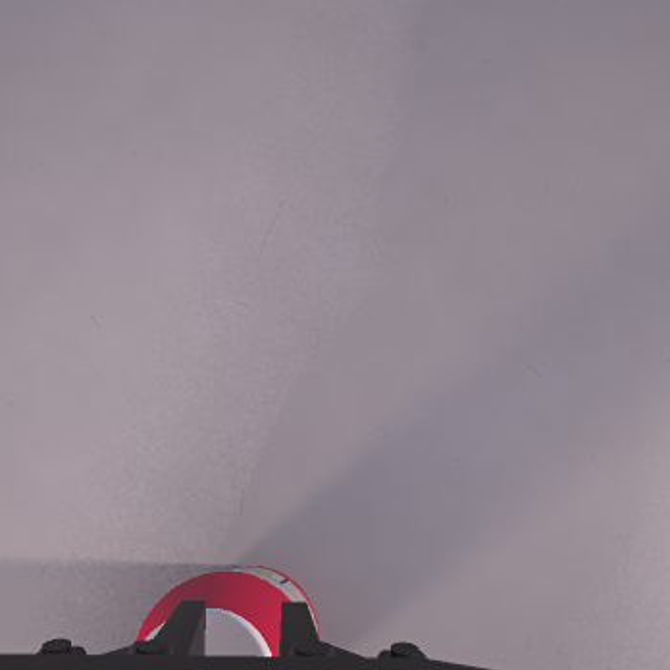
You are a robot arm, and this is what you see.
Question: Which side would I find the spot at (551, 37) on relative to my fingers, left or right?
Answer: right

Question: Distance from the jaw tips to the spot at (551, 37) along the approach axis?
Answer: 15.8 cm

